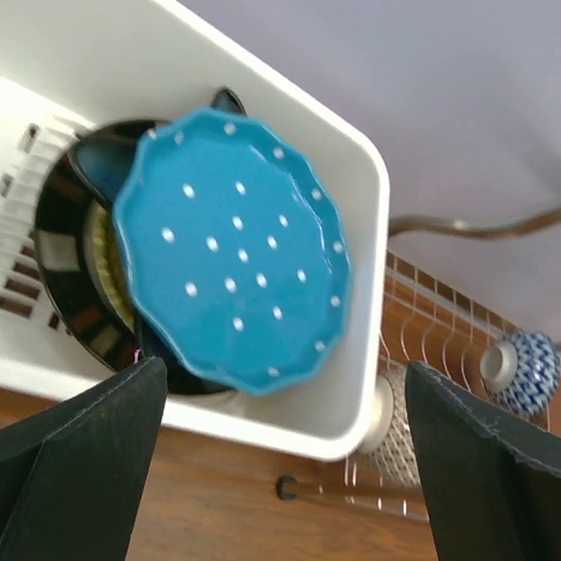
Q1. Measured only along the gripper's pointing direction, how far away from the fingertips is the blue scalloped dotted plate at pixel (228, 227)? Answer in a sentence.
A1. Depth-wise, along the approach, the blue scalloped dotted plate at pixel (228, 227) lies in front of the fingers by 171mm.

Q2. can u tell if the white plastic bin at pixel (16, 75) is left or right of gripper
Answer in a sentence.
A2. To reach the white plastic bin at pixel (16, 75), the hand has to go left.

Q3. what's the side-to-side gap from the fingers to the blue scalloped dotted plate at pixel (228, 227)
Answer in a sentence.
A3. The side offset from the fingertips to the blue scalloped dotted plate at pixel (228, 227) works out to 47mm left.

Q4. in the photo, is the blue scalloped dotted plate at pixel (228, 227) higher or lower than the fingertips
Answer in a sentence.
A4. The blue scalloped dotted plate at pixel (228, 227) is higher in the photo.

